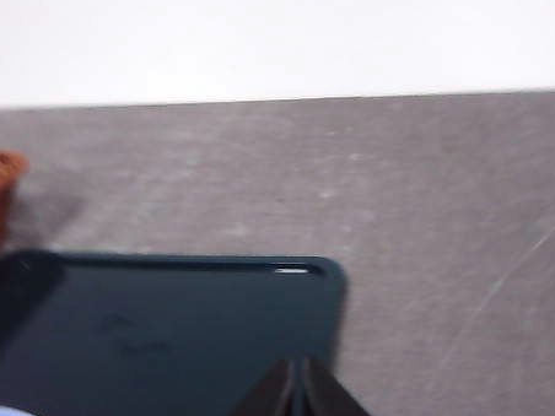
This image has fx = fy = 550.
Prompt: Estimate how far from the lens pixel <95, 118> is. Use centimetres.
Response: The camera is 74.6 centimetres from pixel <95, 118>.

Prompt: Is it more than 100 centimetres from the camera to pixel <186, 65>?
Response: nope

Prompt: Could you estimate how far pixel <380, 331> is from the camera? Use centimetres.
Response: Around 31.6 centimetres.

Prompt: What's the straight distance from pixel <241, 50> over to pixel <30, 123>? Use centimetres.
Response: They're about 30.1 centimetres apart.

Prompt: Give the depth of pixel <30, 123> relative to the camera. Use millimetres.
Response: Pixel <30, 123> sits about 759 millimetres away.

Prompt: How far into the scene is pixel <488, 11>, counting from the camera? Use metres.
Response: It's 0.631 metres away.

